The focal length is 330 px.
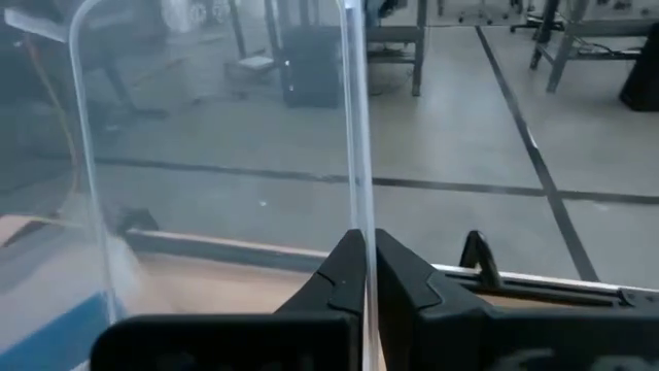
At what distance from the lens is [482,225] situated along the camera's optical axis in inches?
71.34

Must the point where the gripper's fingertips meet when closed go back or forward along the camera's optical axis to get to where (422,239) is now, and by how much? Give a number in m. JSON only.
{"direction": "forward", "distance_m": 1.651}

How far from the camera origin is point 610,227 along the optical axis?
173.6cm

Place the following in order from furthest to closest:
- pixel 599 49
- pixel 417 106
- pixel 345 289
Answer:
pixel 599 49
pixel 417 106
pixel 345 289

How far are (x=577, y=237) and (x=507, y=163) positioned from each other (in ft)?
2.279

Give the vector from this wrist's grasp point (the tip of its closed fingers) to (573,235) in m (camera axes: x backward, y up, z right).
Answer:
(-1.599, -0.236, 1.208)

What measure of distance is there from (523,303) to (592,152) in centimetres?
239.7

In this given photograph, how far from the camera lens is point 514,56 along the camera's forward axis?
3.833 meters

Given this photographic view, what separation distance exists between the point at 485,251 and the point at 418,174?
1.765m

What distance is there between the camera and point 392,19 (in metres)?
3.519

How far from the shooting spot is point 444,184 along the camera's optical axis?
2.093 meters

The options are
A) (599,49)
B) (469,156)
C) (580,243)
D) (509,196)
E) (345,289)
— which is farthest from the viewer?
(599,49)

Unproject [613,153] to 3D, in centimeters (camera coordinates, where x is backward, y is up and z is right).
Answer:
(-225.5, 22.5, 188.5)

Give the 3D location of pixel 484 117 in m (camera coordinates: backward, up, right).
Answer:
(-2.751, 0.562, 1.221)

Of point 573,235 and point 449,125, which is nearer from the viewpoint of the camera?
point 573,235

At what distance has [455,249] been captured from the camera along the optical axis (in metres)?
1.688

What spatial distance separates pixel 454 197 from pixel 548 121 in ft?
4.308

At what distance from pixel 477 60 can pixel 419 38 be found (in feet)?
3.464

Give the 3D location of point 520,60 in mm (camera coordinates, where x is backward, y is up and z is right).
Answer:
(-3708, 1405, 2055)

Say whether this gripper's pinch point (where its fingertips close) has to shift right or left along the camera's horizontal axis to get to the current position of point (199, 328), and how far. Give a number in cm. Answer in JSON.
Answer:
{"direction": "left", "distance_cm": 2.5}

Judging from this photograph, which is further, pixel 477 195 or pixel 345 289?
pixel 477 195

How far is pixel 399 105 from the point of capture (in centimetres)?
302.3

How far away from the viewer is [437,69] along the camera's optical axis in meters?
3.654

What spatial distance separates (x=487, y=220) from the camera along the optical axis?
72.32 inches

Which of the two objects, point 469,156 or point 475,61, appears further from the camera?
point 475,61

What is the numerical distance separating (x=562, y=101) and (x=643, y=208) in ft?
4.576

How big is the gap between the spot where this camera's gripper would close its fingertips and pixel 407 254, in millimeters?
26
